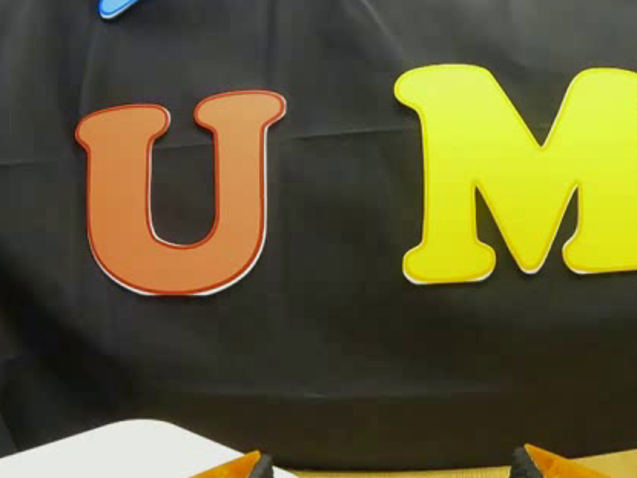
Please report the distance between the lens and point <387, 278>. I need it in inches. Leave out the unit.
22.5

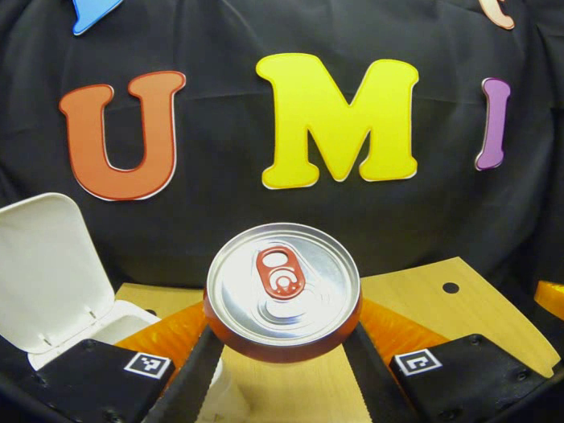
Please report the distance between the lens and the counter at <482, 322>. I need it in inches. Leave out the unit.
17.1

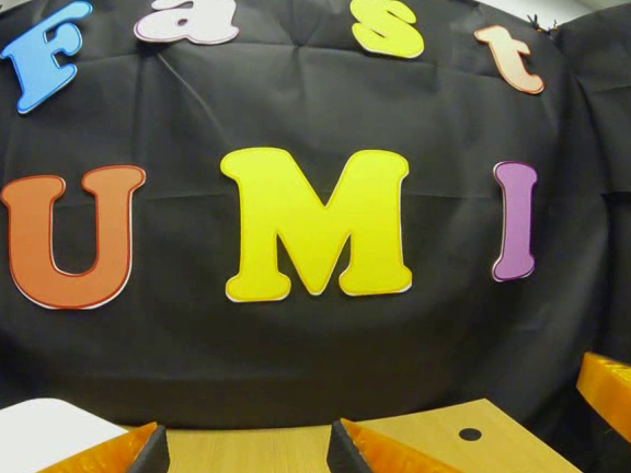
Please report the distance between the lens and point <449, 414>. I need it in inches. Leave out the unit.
26.4

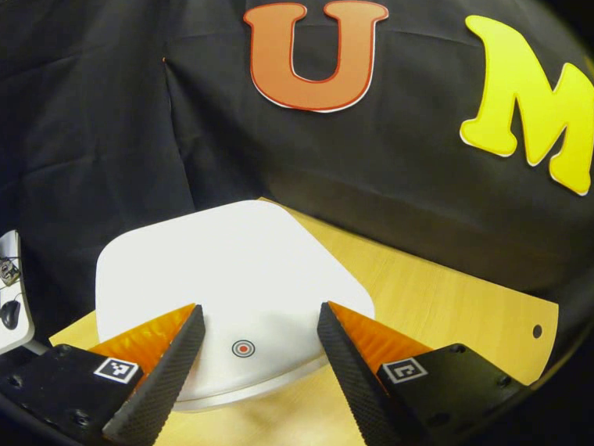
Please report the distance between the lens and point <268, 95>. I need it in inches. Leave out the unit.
17.4

